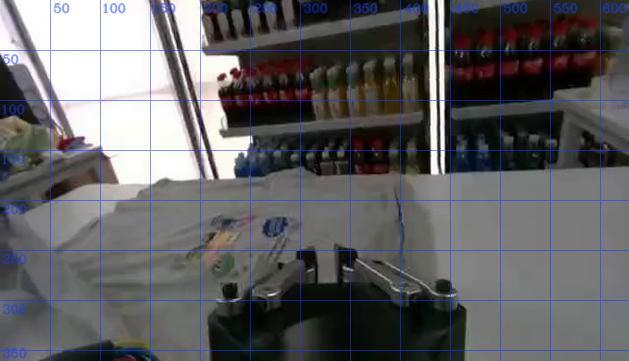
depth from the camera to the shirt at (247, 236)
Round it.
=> That's 18 inches.
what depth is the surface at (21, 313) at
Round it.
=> Maybe 15 inches.
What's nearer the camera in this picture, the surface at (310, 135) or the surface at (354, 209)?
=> The surface at (354, 209) is nearer.
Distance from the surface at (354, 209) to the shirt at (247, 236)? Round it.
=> 6 inches or so.
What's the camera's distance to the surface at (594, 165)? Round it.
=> 45 inches.
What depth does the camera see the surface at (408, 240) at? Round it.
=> 16 inches or so.
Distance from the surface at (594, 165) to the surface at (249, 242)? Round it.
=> Around 50 inches, point to point.
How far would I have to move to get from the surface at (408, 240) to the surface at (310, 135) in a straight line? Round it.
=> Around 50 inches, point to point.
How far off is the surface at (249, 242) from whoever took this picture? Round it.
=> Around 17 inches.
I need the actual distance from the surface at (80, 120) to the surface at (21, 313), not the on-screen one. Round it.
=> Estimated: 111 inches.
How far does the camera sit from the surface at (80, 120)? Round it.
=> That's 103 inches.
